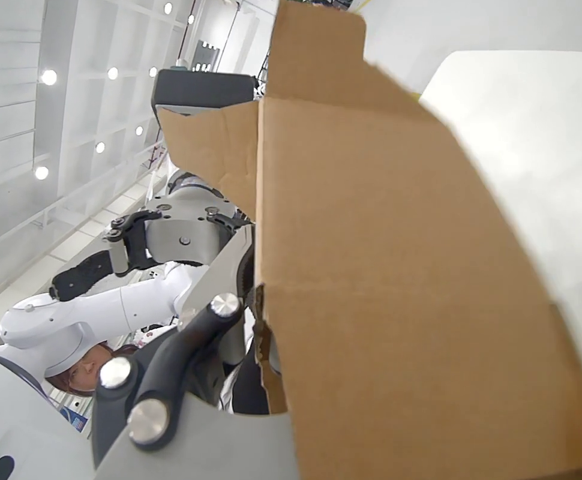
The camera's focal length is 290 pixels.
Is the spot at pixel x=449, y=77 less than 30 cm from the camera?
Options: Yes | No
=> No
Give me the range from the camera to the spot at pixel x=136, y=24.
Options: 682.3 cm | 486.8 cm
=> 486.8 cm
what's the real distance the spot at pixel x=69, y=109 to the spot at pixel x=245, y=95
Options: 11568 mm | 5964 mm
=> 5964 mm
